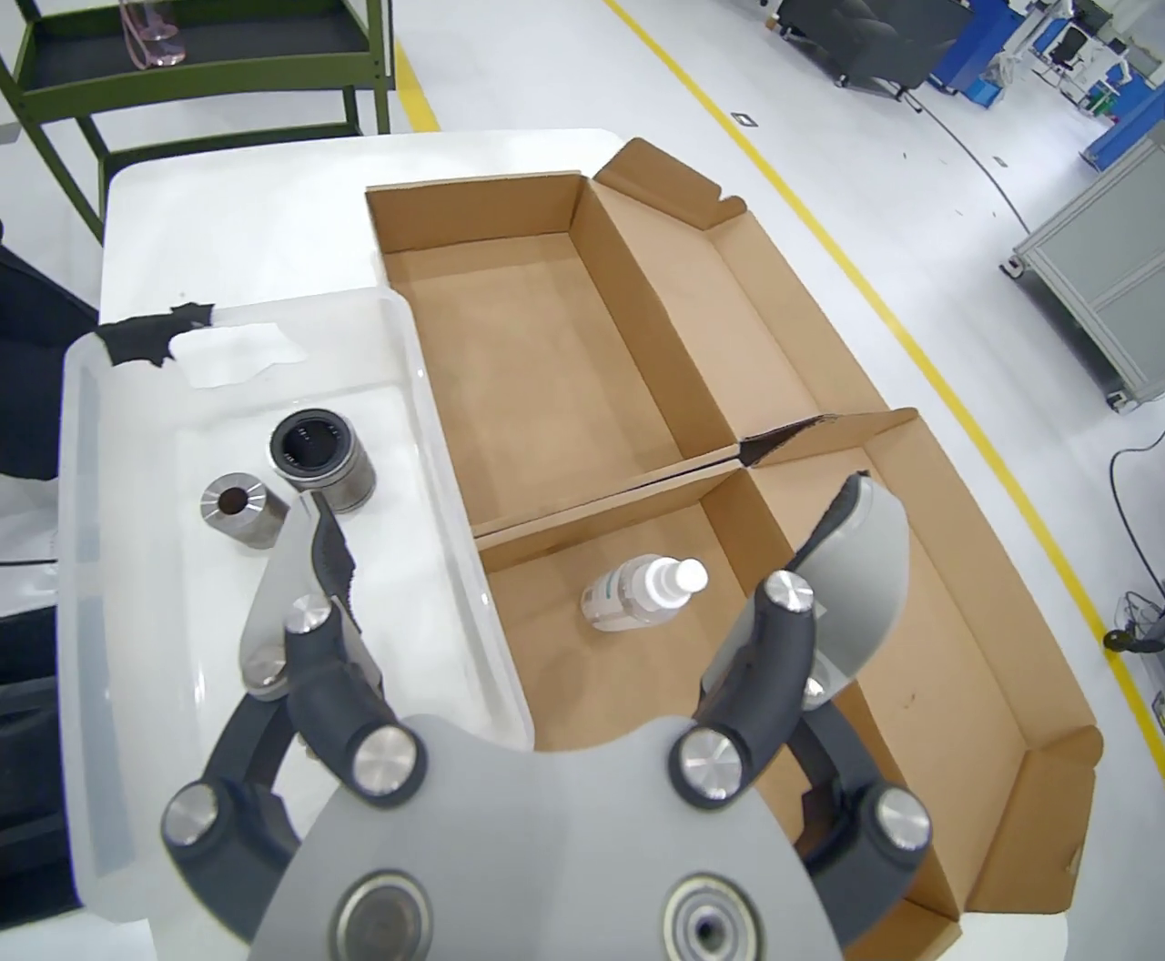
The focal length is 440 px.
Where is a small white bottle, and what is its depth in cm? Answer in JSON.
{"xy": [637, 591], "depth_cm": 23.0}
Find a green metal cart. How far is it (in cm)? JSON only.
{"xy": [183, 55], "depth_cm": 74.6}
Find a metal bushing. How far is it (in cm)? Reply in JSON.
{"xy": [235, 505], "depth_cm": 26.6}
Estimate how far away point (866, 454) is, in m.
0.428
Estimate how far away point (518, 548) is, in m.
0.290
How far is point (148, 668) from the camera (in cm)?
24.9
